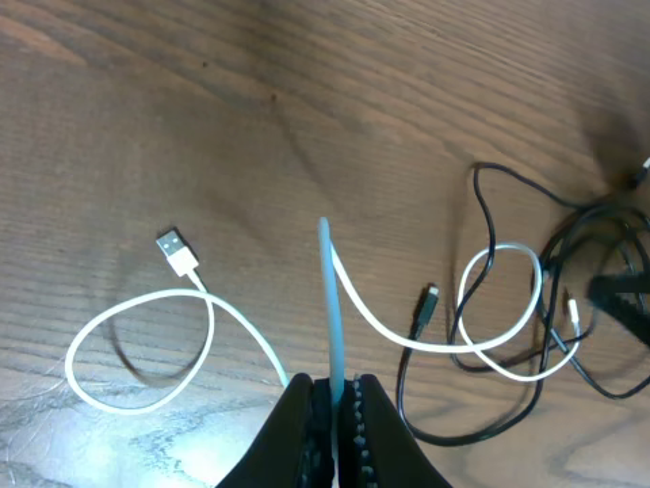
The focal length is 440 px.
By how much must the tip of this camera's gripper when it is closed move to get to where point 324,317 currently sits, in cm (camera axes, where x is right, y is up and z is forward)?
(-0.2, -1.5, 19.9)

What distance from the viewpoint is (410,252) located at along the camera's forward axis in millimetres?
316

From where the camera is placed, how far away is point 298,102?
0.29 metres

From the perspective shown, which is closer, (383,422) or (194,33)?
(383,422)

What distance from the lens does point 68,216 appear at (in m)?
0.25

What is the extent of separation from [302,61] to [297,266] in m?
0.14

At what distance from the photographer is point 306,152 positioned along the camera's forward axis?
295 millimetres

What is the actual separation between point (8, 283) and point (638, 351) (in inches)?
18.70

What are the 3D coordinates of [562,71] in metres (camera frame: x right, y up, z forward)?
(0.200, 0.145, 0.363)

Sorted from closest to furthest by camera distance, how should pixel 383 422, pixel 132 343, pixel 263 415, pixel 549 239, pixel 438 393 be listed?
pixel 383 422 < pixel 132 343 < pixel 263 415 < pixel 438 393 < pixel 549 239

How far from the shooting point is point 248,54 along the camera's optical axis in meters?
0.29

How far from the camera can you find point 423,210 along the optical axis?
319 mm

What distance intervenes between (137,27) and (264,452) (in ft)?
0.92

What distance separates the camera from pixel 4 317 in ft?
0.79

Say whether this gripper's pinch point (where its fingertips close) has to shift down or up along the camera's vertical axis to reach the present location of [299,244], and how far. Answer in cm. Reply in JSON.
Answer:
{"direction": "up", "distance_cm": 3.3}

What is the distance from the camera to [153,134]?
0.27 m

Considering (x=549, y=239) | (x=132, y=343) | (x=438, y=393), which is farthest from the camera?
(x=549, y=239)

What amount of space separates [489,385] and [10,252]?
1.074ft

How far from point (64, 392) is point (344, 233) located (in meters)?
0.19

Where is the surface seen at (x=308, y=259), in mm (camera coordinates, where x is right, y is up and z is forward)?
(-11, -10, 293)

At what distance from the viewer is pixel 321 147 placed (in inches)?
11.75

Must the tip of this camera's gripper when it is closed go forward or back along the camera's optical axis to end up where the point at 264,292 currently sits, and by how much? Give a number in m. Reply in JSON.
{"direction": "forward", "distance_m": 0.189}

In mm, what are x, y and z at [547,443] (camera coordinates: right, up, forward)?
(179, -161, 346)

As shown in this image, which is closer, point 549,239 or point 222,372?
point 222,372

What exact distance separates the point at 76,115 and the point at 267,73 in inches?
4.60

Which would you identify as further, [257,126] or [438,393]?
[438,393]

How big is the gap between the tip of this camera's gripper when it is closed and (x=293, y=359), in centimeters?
19.8
